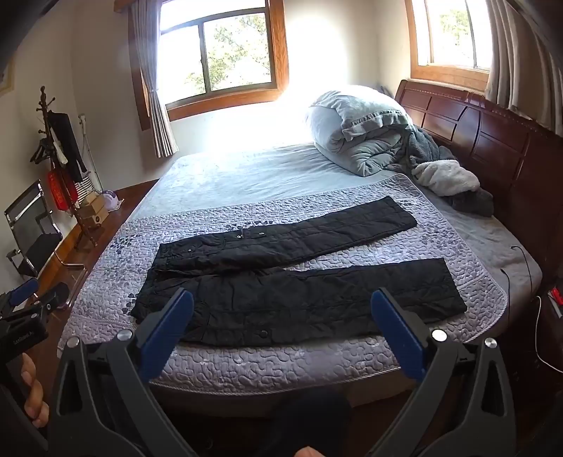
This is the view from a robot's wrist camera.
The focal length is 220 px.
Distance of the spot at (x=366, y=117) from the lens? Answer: 96 cm
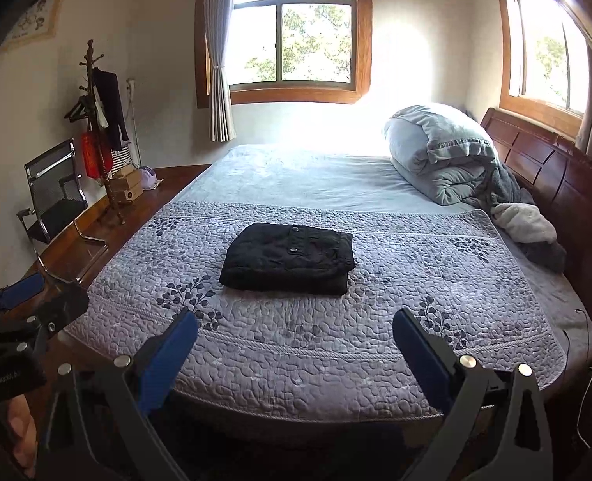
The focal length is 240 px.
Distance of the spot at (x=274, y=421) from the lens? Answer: 36 cm
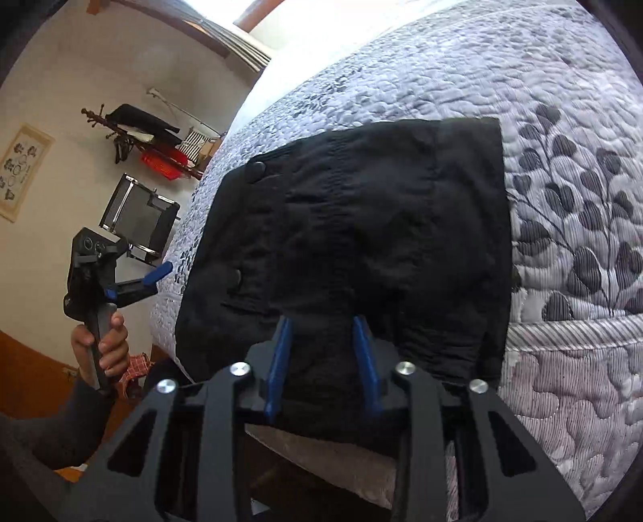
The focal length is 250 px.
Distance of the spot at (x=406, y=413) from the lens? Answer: 6 cm
